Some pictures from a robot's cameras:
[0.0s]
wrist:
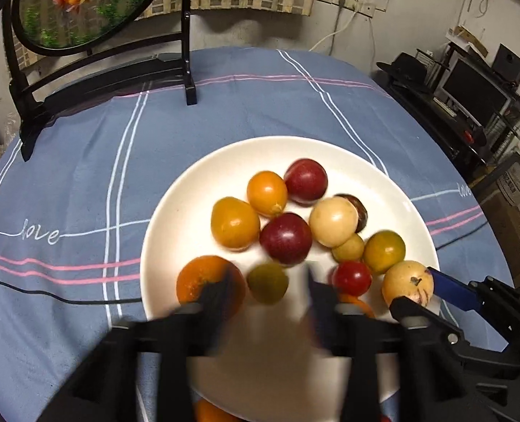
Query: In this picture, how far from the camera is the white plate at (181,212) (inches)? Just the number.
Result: 6.8
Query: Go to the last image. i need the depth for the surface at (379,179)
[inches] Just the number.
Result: 8.4
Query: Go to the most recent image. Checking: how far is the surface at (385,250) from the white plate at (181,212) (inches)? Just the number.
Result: 6.6
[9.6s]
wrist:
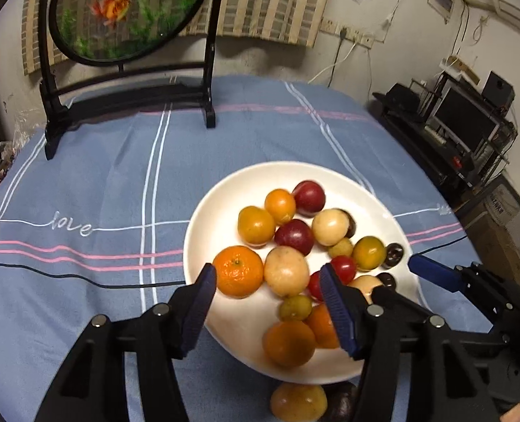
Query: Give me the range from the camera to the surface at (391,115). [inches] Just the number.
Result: 40.0
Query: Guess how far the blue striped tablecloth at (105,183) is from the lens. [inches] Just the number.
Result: 9.9
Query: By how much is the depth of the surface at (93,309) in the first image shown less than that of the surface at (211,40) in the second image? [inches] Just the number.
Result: 6.6
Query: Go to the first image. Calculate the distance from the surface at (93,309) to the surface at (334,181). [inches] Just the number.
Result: 10.5
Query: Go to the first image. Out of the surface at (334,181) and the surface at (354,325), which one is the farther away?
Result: surface at (334,181)
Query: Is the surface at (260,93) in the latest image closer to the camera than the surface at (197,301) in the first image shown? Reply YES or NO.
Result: NO
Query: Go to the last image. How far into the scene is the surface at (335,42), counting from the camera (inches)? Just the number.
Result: 33.4
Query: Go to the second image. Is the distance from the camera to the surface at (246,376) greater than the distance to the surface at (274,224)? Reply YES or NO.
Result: NO
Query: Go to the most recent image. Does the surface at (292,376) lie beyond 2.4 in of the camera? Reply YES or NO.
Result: YES
